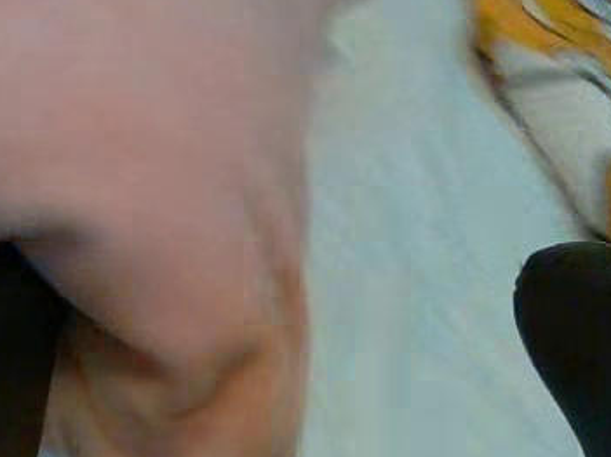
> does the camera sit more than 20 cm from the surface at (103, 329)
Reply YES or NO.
NO
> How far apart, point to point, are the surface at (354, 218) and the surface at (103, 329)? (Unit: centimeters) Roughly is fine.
~30 cm
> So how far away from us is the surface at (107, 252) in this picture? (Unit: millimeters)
75 mm.
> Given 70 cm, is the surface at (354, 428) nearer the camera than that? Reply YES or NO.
YES
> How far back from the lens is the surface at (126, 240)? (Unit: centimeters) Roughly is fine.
Estimated at 8 cm.
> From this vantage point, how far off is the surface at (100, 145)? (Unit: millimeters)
76 mm.
